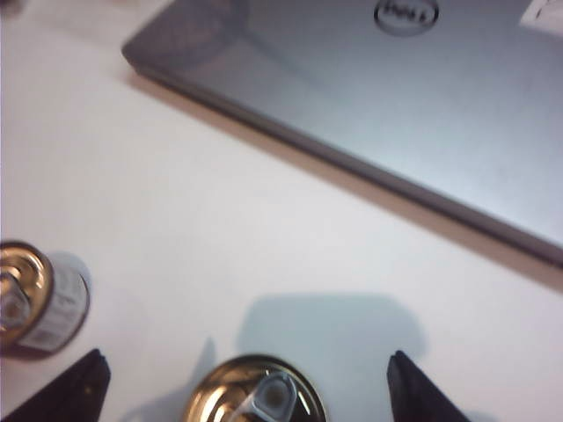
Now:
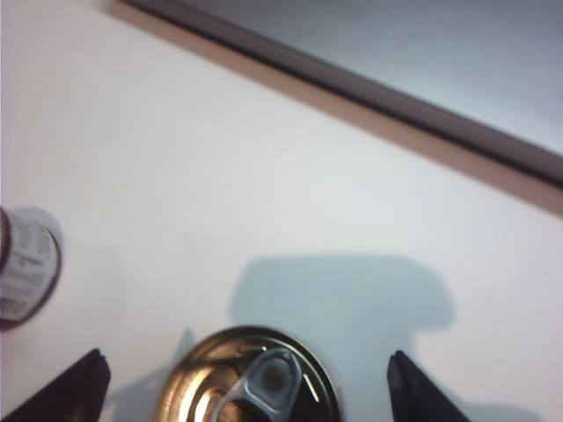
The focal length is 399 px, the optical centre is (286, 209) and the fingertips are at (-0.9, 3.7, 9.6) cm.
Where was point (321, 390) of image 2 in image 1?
[312, 405]
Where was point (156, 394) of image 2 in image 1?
[179, 409]
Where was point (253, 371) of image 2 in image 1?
[258, 390]
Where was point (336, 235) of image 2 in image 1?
[326, 278]
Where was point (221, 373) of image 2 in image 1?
[233, 392]
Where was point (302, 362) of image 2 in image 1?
[297, 383]
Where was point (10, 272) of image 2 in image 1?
[52, 309]
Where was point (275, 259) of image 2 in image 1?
[275, 298]
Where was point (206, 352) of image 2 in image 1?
[220, 375]
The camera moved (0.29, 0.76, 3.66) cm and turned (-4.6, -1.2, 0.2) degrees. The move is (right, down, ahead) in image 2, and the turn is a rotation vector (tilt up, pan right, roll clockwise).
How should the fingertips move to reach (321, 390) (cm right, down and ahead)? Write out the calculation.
Match in image 1: (312, 405)
Lens distortion: small
With the camera's turn undone = (312, 405) rotated by (4.6, 1.2, -0.2) degrees = (320, 367)
Parallax in y = 367 − 390 = -23 px
Pixels from centre = 367 − 209 = 158 px
Depth = (focal length × move down − pixels from centre × move ahead) ÷ parallax = (399 × 0.76 − 158 × 3.66) ÷ (-23) = (303.24 − 578.28) ÷ (-23) = -275.04 ÷ (-23) = 12.0 cm
Right of the camera = (x − centre x) × depth ÷ focal length = (321 − 286) × 12.0 ÷ 399 = 1.1 cm
Down from the camera = (y − centre y) × depth ÷ focal length = (390 − 209) × 12.0 ÷ 399 = 5.4 cm
Offset = (right, down, depth) − fingertips = (1.1, 5.4, 12.0) − (-0.9, 3.7, 9.6) = (2.0, 1.7, 2.4) cm
Would closing now pinch that exact spot? no
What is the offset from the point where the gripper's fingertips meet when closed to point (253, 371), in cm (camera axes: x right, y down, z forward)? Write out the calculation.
Match in image 1: (258, 390)
Lens distortion: small
With the camera's turn undone = (258, 390) rotated by (4.6, 1.2, -0.2) degrees = (268, 353)
Parallax in y = 353 − 371 = -18 px
Pixels from centre = 353 − 209 = 144 px
Depth = (focal length × move down − pixels from centre × move ahead) ÷ parallax = (399 × 0.76 − 144 × 3.66) ÷ (-18) = (303.24 − 527.04) ÷ (-18) = -223.8 ÷ (-18) = 12.4 cm
Right of the camera = (x − centre x) × depth ÷ focal length = (253 − 286) × 12.4 ÷ 399 = -1.0 cm
Down from the camera = (y − centre y) × depth ÷ focal length = (371 − 209) × 12.4 ÷ 399 = 5.0 cm
Offset = (right, down, depth) − fingertips = (-1.0, 5.0, 12.4) − (-0.9, 3.7, 9.6) = (-0.1, 1.3, 2.8) cm
Would closing now pinch that exact spot? no
